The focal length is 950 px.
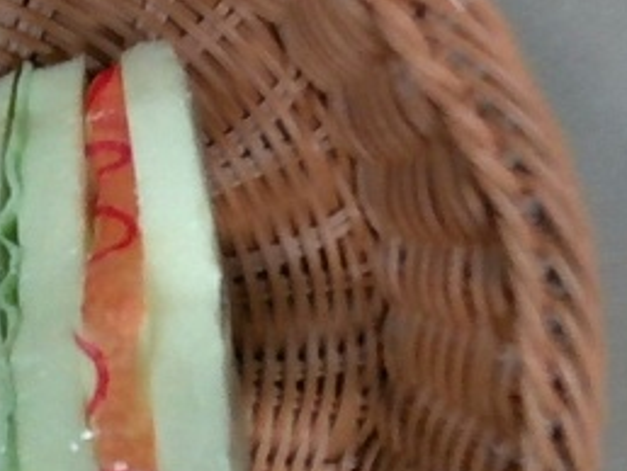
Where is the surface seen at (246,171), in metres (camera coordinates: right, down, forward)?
(-0.014, -0.014, 0.196)

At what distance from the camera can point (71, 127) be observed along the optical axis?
0.166 metres

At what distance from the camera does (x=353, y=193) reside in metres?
0.197

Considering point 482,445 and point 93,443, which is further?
point 482,445

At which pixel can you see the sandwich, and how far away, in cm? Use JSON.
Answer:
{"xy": [78, 377], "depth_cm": 15.5}

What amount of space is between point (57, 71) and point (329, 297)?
76mm

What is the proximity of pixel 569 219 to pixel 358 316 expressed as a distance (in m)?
0.058

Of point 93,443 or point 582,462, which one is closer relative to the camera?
point 93,443

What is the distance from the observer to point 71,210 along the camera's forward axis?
0.160m

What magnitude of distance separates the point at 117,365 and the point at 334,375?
69 mm

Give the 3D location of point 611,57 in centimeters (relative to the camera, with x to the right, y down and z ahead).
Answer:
(6.7, -4.0, 20.9)

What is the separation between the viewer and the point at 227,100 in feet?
0.627

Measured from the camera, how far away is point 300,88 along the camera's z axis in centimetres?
18.9

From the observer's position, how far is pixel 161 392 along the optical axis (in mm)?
157

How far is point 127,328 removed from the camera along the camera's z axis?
0.157m

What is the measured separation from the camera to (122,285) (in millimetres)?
157

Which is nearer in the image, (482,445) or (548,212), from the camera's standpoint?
(548,212)

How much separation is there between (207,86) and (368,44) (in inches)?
1.47
